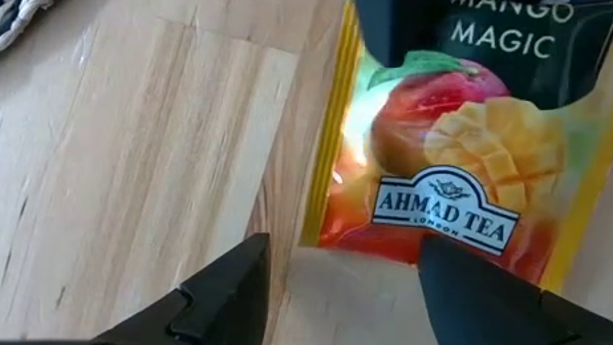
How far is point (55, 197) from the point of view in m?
0.116

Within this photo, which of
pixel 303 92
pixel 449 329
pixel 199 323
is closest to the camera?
pixel 199 323

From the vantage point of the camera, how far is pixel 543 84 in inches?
3.27

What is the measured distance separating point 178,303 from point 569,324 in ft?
0.197

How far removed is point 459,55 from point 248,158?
5.6 cm

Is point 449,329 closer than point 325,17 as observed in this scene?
Yes

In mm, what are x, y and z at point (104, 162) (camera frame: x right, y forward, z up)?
(-54, 115, 3)

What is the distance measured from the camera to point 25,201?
0.117m

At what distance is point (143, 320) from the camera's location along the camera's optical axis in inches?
2.43

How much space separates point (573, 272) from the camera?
0.100 meters

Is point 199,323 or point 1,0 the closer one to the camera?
point 199,323

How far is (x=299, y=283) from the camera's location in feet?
0.352

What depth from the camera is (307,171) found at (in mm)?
109

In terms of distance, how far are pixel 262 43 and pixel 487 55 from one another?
56 mm

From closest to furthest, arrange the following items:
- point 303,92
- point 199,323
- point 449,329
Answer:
point 199,323 → point 449,329 → point 303,92

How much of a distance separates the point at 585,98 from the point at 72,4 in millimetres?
128

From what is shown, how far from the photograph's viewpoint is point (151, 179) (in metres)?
0.113

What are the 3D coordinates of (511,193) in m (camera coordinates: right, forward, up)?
(0.042, 0.087, -0.004)

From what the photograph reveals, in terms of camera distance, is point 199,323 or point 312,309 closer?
point 199,323

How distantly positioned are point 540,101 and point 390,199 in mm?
36

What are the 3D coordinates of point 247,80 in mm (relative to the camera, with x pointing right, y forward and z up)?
(-15, 112, 24)

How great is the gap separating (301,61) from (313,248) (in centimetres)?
4.8

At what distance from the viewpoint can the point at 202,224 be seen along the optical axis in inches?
4.36
